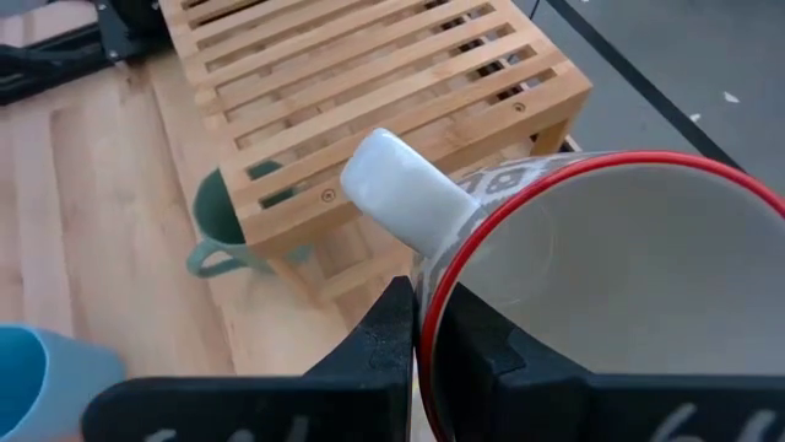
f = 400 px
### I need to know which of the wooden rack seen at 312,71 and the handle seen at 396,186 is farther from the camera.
The wooden rack.

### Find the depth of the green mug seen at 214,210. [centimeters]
Approximately 35.4 centimeters.

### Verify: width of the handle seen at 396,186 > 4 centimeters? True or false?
False.

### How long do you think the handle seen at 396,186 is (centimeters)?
Approximately 2.6 centimeters.

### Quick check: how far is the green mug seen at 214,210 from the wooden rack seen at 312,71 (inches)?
Approximately 6.0 inches.

